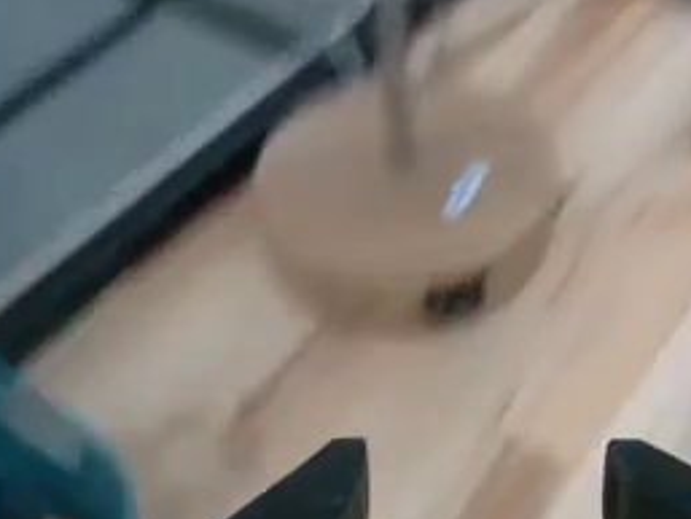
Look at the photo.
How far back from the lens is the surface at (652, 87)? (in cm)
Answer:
47.5
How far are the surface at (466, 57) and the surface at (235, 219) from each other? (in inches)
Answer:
6.8
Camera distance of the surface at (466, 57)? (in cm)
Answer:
51.0
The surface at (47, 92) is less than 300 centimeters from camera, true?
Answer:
Yep.
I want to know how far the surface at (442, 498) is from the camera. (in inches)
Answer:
12.8
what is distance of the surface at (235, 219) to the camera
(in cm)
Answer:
44.0
